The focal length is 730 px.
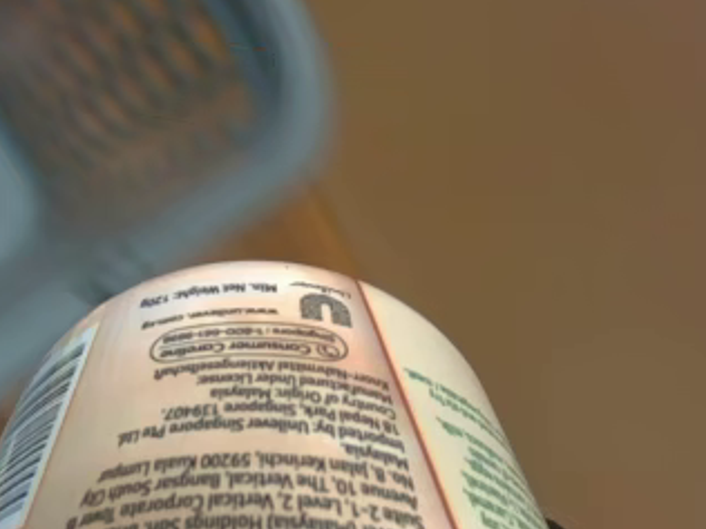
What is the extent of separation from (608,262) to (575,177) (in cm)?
7.6

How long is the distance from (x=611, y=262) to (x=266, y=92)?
1.213ft

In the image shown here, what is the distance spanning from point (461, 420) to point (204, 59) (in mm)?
321

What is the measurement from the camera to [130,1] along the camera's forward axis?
14.75 inches

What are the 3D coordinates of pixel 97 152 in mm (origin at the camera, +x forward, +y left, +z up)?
(438, 159, 69)

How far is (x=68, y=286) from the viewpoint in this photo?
23.6 centimetres

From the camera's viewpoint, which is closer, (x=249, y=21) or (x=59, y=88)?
(x=249, y=21)

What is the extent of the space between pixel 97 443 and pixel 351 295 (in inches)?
1.41

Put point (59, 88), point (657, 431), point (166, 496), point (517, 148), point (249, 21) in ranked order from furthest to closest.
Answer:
point (657, 431) > point (517, 148) > point (59, 88) > point (249, 21) > point (166, 496)

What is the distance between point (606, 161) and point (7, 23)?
42.8 centimetres

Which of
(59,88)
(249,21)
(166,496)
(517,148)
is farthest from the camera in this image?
(517,148)

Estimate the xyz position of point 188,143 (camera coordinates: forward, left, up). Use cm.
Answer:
(38.2, 8.8, 6.4)

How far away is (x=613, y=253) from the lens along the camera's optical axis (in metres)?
0.60

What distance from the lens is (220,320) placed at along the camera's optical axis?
0.08 metres

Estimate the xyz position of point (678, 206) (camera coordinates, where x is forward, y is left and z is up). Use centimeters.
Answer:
(55.6, -23.2, 4.1)

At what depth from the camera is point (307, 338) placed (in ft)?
0.26

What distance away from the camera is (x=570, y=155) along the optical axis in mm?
582

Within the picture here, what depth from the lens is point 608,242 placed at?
600 millimetres

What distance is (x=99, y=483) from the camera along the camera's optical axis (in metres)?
0.06

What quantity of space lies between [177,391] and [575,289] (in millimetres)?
603

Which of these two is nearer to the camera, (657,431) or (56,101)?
(56,101)

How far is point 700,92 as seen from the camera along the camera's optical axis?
51.2 centimetres

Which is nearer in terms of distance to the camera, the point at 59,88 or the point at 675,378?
the point at 59,88
